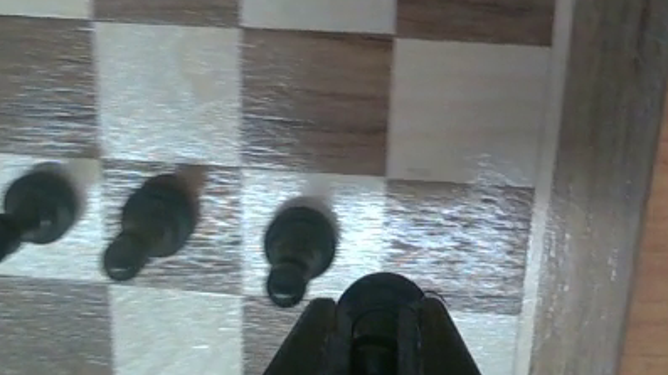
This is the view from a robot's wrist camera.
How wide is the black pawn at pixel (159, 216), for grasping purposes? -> Something like 1.3 cm.
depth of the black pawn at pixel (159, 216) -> I'd estimate 13.4 cm.
